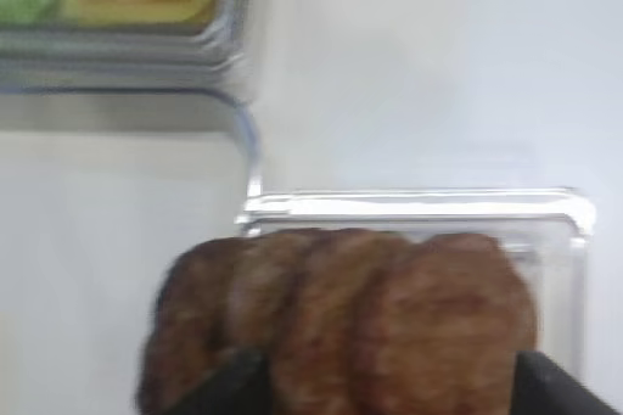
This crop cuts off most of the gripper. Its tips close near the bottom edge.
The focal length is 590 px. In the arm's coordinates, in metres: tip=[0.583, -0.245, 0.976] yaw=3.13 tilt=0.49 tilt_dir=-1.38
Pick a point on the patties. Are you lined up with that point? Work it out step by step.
Patties: pixel (358, 347)
Spot straight below the gripper: (415, 368)
Error right in the image: about -0.019 m
Error up in the image: about 0.008 m
Image right, in the arm's axes = (cos(yaw), sin(yaw)) = (cos(3.13), sin(3.13)) = (-1.000, 0.012)
Image up, in the arm's axes = (-sin(yaw), cos(yaw)) = (-0.012, -1.000)
Move = error right * image right + error up * image up = -0.019 * (-1.000, 0.012) + 0.008 * (-0.012, -1.000) = (0.019, -0.008) m
Target = tip + move = (0.583, -0.245) + (0.019, -0.008) = (0.602, -0.253) m
Length of the move = sqrt(0.019^2 + (-0.008)^2) = 0.021 m
Lined up (within 0.02 m)? 0.021 >= 0.02, so no
